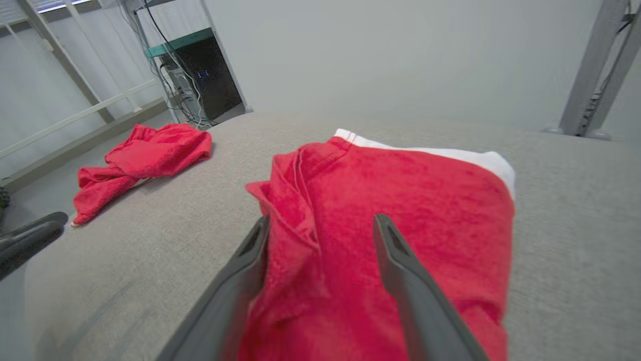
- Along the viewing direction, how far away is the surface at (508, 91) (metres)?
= 0.468
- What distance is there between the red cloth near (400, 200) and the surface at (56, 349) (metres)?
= 0.311
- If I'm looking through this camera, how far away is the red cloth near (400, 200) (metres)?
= 0.136
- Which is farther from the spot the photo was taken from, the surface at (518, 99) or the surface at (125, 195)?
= surface at (518, 99)
